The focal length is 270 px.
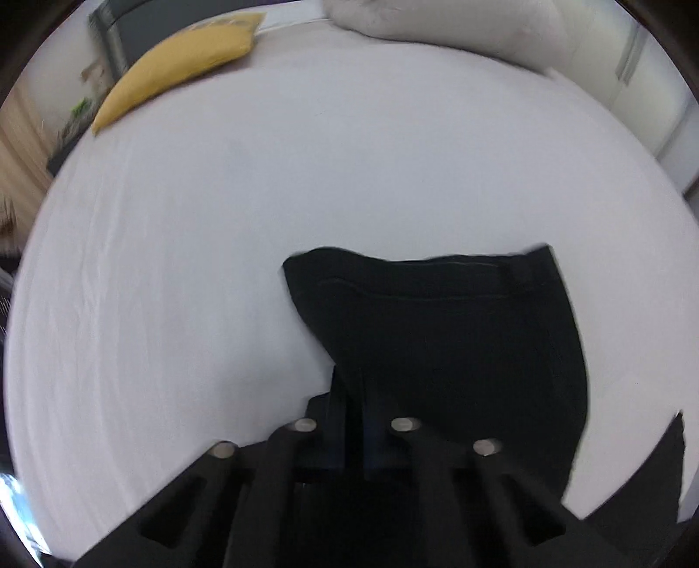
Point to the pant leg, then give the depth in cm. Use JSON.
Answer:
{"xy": [459, 331], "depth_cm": 14.9}

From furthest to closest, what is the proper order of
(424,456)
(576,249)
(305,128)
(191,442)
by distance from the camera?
(305,128)
(576,249)
(191,442)
(424,456)

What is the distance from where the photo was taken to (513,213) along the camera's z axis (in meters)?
0.209

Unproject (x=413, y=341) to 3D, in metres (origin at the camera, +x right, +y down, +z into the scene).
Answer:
(0.036, 0.024, 0.146)

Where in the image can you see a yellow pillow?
(183, 57)

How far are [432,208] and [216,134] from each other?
294 mm

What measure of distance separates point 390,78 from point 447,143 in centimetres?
22.2

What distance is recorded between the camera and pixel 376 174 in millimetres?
231

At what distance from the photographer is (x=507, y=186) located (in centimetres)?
22.5

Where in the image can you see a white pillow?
[437,22]

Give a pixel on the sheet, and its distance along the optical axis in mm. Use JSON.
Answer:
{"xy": [261, 196], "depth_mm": 224}

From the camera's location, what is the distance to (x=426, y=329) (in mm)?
150

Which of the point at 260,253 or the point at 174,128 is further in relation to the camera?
the point at 174,128

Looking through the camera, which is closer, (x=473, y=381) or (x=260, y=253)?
(x=473, y=381)

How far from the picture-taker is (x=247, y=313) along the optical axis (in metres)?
0.175

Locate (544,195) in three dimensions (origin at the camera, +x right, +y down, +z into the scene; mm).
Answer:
(214, -113, 221)

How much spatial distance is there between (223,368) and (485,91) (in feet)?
1.913

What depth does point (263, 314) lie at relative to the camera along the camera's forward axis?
0.573ft

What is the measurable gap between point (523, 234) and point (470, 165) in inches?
3.78

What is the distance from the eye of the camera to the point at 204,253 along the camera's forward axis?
19.9 centimetres

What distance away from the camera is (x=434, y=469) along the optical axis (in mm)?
57
